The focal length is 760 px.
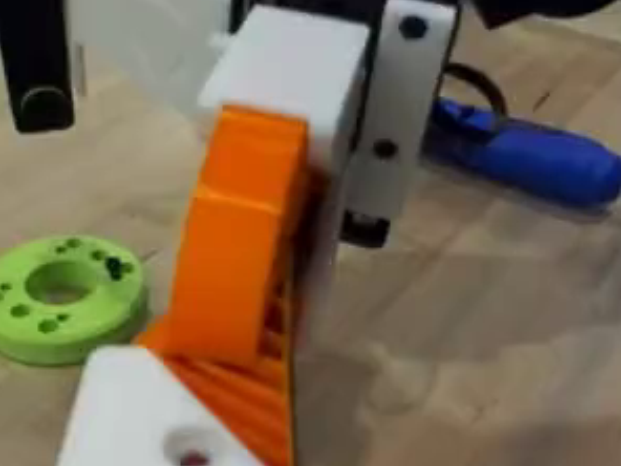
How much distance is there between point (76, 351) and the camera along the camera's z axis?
376 millimetres

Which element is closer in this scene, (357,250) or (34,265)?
(34,265)

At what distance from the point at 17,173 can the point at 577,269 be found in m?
0.376

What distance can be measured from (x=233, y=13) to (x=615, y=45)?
68.6 centimetres

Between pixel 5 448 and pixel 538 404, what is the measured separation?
0.258 meters

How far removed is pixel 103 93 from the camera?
627 mm

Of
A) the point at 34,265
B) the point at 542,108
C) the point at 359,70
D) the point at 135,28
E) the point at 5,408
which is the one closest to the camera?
the point at 359,70

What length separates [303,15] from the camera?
0.206m

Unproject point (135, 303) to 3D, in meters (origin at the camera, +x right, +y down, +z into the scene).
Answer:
(-0.092, 0.037, 0.396)

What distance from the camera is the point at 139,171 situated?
1.756ft

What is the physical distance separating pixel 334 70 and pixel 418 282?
0.288 metres

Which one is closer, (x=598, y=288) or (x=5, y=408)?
(x=5, y=408)

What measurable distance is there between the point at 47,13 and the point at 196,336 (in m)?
0.206

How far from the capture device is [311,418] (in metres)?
0.366

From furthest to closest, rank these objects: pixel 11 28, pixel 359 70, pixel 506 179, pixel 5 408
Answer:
1. pixel 506 179
2. pixel 5 408
3. pixel 11 28
4. pixel 359 70

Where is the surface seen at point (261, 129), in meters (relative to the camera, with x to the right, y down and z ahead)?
(-0.011, -0.022, 0.165)

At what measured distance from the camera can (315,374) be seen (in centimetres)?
39.1

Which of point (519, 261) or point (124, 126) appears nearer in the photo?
point (519, 261)

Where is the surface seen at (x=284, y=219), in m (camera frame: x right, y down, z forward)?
(-0.005, -0.003, 0.148)

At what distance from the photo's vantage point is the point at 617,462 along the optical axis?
1.184 feet

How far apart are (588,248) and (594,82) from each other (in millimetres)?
280

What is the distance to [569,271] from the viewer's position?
48.2 centimetres

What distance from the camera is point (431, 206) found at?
529mm
